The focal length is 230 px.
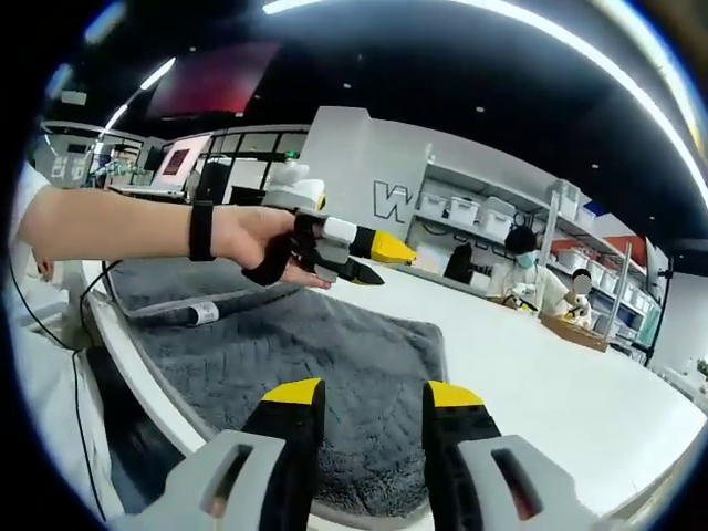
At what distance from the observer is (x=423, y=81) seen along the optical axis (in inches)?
75.95

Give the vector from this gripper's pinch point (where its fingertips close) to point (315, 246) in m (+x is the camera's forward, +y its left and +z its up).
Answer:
(0.110, 0.063, 0.087)

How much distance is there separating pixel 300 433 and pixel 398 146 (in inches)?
111.45

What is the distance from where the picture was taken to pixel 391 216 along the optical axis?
2.423 meters

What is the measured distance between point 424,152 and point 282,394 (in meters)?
2.767

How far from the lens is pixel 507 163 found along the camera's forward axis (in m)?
2.151

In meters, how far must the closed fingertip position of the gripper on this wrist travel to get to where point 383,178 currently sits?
2.574

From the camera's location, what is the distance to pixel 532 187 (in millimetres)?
2068

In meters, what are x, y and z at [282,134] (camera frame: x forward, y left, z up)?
(2.649, 1.149, 1.969)

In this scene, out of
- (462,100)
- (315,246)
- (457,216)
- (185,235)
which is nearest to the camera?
(185,235)

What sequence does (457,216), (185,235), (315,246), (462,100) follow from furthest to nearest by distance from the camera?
1. (462,100)
2. (457,216)
3. (315,246)
4. (185,235)

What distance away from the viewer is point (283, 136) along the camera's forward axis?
2.646m

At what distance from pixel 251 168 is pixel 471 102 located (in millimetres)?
2867

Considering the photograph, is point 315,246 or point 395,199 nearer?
point 315,246

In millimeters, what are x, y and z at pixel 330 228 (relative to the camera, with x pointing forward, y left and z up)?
(221, 34, 47)

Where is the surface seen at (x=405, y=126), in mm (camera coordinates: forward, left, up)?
(2386, -482, 1822)

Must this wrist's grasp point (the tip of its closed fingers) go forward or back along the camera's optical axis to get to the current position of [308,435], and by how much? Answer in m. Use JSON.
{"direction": "back", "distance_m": 0.064}

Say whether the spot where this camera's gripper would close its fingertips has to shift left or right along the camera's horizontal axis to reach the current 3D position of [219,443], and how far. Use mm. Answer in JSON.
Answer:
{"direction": "left", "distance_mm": 55}

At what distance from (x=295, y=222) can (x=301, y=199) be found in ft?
0.160

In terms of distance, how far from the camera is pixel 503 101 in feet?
5.531

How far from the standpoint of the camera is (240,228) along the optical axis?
20.1cm

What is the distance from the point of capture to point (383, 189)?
7.953 ft

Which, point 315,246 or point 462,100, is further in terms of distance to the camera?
point 462,100

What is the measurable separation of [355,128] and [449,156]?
1.192 m

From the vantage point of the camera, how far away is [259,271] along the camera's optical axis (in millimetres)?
225

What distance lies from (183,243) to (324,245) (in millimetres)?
146

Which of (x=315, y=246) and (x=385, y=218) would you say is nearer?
(x=315, y=246)
